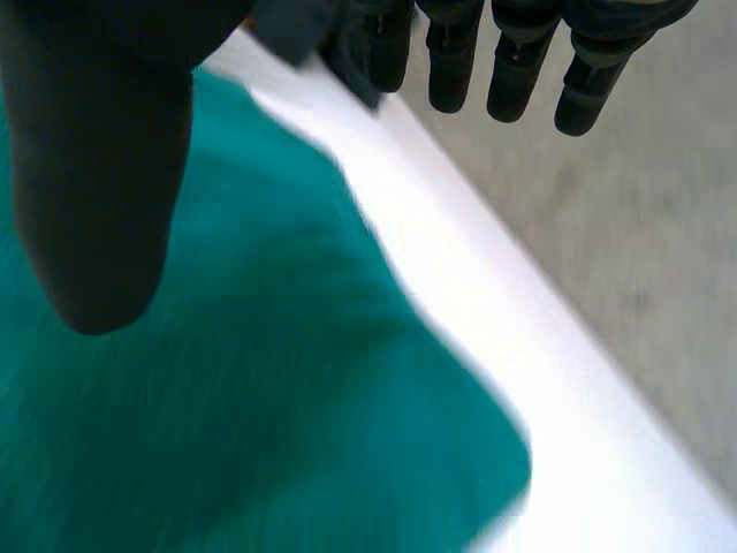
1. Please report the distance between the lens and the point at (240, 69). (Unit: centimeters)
38.6 cm
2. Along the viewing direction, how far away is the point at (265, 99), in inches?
14.9 in
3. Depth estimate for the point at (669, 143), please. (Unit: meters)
0.533 m
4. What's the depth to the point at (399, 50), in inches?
5.7 in
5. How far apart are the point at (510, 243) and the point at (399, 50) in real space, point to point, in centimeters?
50.0 cm
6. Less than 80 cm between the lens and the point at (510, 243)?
yep
